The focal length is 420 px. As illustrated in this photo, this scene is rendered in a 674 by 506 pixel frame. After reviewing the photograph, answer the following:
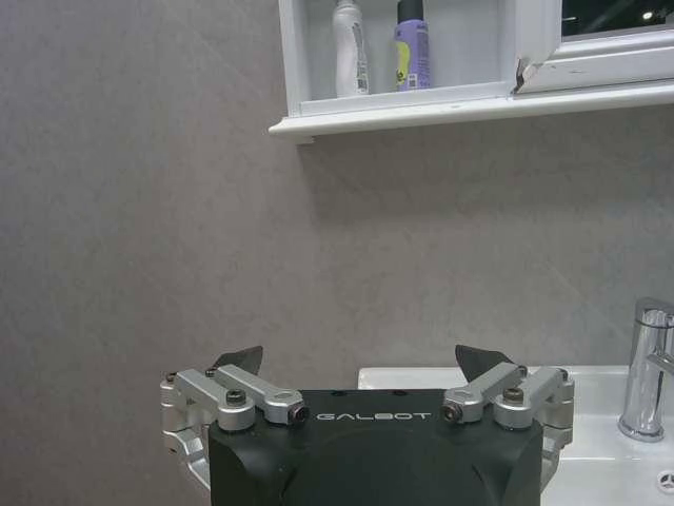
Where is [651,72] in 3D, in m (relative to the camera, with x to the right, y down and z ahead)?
(0.329, -0.196, 0.434)

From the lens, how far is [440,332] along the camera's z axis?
63.0 cm

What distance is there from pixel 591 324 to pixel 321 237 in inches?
16.36

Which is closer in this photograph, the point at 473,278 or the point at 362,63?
the point at 362,63

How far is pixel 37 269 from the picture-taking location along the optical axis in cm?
70.4

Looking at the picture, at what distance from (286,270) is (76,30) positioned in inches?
18.95

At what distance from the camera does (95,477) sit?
0.776m

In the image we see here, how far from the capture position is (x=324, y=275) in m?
0.637

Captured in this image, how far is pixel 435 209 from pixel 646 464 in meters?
0.410

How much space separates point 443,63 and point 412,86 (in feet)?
0.265

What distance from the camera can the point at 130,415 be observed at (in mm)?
738

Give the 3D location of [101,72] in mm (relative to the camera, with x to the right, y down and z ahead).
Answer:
(-361, -283, 627)

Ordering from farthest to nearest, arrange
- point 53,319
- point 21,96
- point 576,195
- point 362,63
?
point 53,319, point 21,96, point 576,195, point 362,63

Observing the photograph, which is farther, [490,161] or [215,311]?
[215,311]

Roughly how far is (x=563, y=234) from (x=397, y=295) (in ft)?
0.823

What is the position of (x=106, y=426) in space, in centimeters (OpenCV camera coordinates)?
(-42.1, 30.5, 74.9)

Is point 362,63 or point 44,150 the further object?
point 44,150

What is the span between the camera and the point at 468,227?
0.596m

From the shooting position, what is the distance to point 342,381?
26.21 inches

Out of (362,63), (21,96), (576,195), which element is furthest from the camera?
(21,96)

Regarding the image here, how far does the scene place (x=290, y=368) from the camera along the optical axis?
0.675m

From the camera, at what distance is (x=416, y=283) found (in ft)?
2.036

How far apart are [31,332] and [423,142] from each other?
0.741 meters
